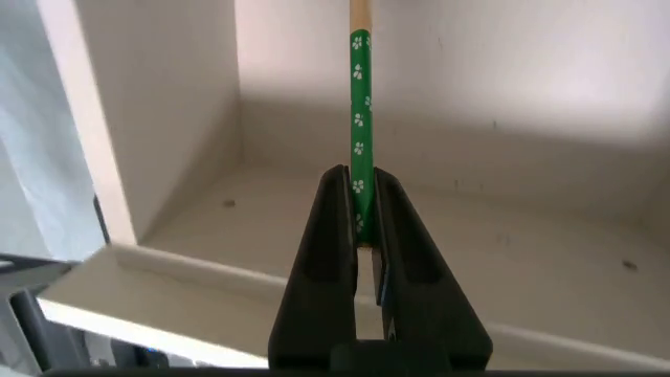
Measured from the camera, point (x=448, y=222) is 24.7 cm away.
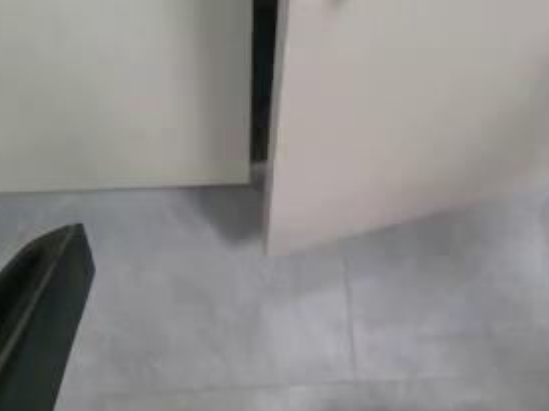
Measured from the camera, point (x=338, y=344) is 78.5 cm away.
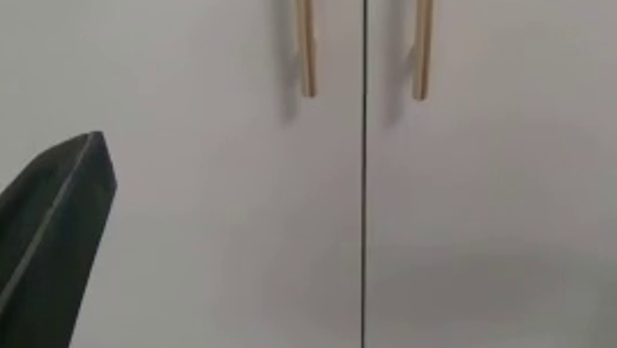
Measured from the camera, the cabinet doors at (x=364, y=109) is 56.6 cm away.
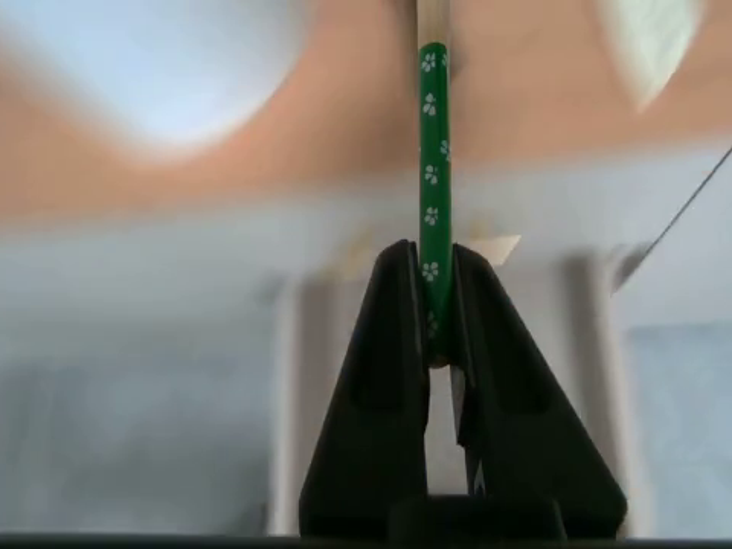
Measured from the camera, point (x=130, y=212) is 33.1 cm away.
